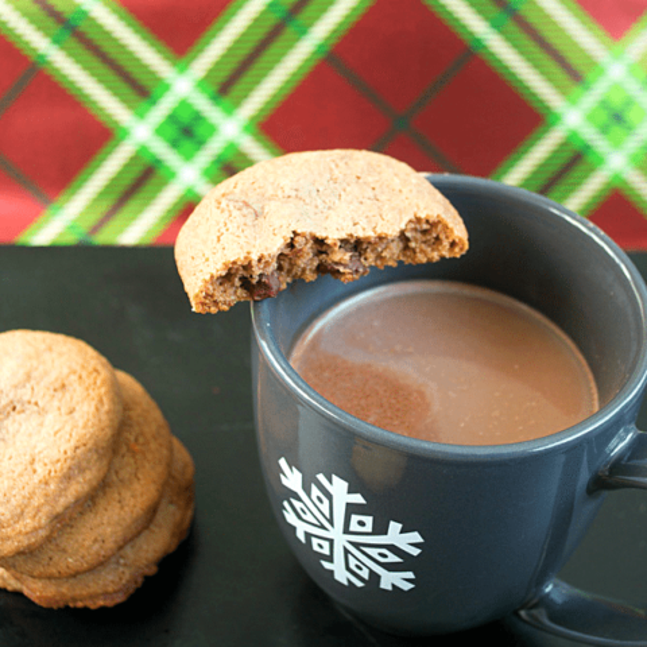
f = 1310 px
Tell me the distance from the viewpoint to the round cookie @ <310, 225>. (Unit: inches)
Answer:
11.7 inches.
How long is the round cookie @ <310, 225>, as best you can tell? (Unit: inches)
Answer:
2.5 inches.
